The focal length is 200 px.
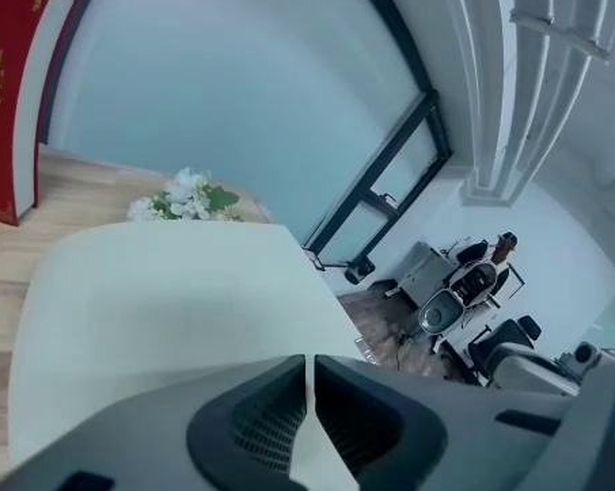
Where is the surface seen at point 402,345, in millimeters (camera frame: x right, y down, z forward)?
(990, 1031, 1882)

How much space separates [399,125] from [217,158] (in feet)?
3.89

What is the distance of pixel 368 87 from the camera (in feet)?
3.10

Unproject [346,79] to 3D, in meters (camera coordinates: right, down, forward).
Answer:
(0.191, -0.824, 0.859)

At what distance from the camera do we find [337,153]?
3.879ft

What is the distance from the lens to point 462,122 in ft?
3.85

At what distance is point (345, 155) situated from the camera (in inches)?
48.07

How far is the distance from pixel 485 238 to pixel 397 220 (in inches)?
56.63

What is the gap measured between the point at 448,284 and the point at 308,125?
6.501 feet

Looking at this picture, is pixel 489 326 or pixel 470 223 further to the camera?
pixel 470 223

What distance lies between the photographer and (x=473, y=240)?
2.35 m

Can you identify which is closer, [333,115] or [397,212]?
[333,115]

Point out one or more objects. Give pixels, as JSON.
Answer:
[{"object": "cover", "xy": [150, 303]}]

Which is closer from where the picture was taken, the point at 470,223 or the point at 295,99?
the point at 295,99

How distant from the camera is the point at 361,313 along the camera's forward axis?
1946 mm

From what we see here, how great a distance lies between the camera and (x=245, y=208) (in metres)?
0.51

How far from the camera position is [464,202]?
2451mm

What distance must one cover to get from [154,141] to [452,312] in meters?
2.52
